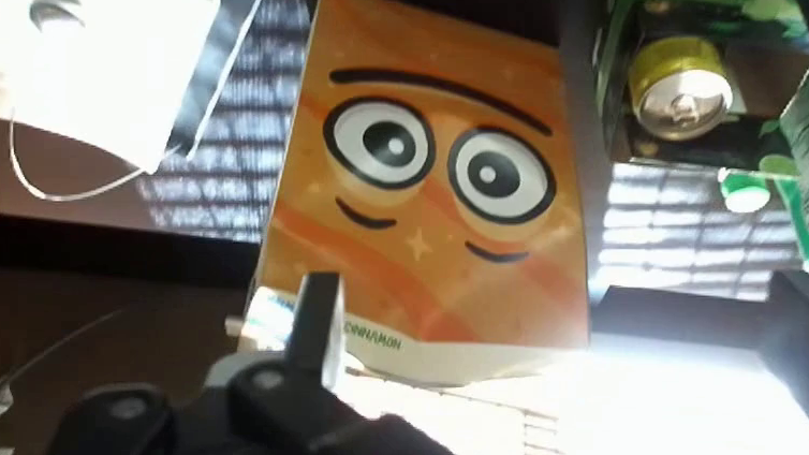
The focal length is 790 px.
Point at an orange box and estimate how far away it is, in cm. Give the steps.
Position in the image: (426, 193)
Edge pixels: (285, 162), (581, 229)
Apparent size = √((581 − 285)² + (229 − 162)²) = 303 px
True size ≈ 18.5 cm
Distance from the camera = focal length × true size / apparent size = 790 × 18.5 / 303 = 48.2 cm
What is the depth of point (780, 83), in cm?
51.8
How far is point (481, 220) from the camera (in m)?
0.472
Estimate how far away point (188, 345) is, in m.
1.308
